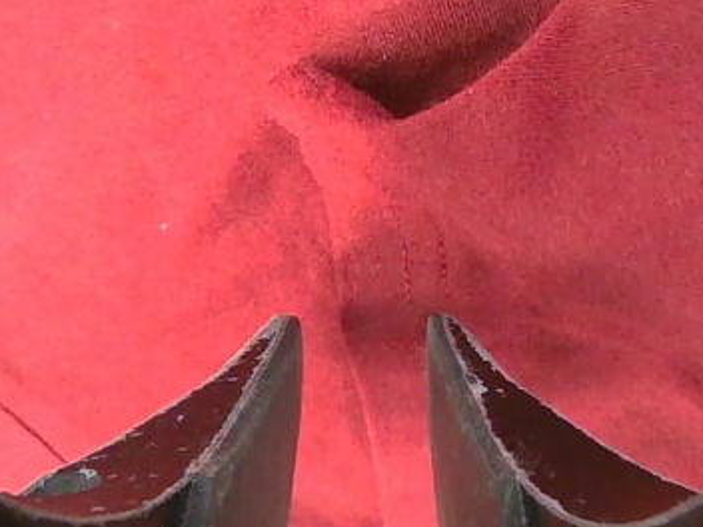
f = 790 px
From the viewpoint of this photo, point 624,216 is 12.9 centimeters away.
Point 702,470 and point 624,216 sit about 6.1 centimeters from each other.
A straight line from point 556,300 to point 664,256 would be 2.3 centimeters long.
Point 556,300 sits 14.8 centimeters from the camera.
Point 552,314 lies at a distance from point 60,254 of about 10.3 centimeters.
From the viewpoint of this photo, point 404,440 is 17.0 centimeters away.
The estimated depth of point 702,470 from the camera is 15.5 centimeters.
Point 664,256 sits 13.3 centimeters from the camera.
